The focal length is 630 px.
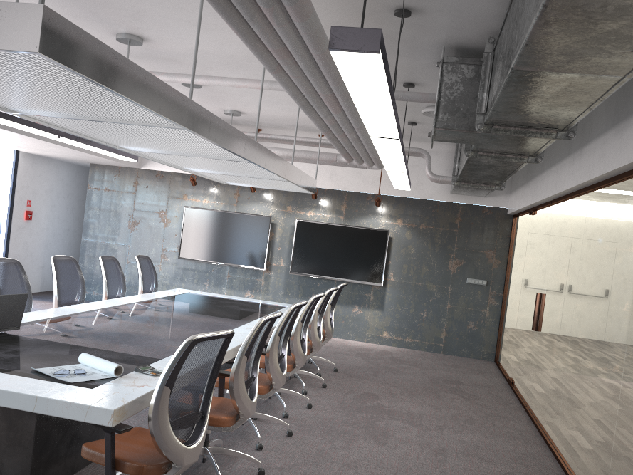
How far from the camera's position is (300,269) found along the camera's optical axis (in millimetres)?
10857

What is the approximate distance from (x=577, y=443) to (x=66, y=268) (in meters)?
5.21

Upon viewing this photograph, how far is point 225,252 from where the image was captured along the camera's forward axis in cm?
1108

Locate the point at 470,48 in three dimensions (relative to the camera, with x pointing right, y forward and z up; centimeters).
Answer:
(124, 514, 152)

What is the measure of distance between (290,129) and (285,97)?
7.78 ft

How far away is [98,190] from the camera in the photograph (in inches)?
458

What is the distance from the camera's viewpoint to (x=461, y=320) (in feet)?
34.5

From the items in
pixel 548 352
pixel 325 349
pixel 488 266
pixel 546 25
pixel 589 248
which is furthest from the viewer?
pixel 488 266

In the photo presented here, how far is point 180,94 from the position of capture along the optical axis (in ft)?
12.9

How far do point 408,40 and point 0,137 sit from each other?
6.31 meters

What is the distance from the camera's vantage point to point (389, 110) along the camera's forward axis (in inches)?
140

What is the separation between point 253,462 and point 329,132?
3565 millimetres

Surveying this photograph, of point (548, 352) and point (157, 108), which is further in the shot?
point (548, 352)

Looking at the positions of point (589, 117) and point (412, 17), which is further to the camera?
point (589, 117)

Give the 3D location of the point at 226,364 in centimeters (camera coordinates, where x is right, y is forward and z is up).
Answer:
(-106, 736, -149)

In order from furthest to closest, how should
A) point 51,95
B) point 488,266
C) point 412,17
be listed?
1. point 488,266
2. point 412,17
3. point 51,95

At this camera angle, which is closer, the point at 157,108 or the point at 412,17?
the point at 157,108

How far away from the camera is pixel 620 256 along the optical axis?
4601 mm

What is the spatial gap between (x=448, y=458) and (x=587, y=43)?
3623 mm

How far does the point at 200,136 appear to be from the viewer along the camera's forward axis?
4.39m

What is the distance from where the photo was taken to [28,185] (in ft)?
37.1

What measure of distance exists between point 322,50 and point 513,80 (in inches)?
44.1

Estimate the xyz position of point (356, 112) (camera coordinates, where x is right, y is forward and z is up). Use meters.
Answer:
(0.35, 5.57, 1.10)
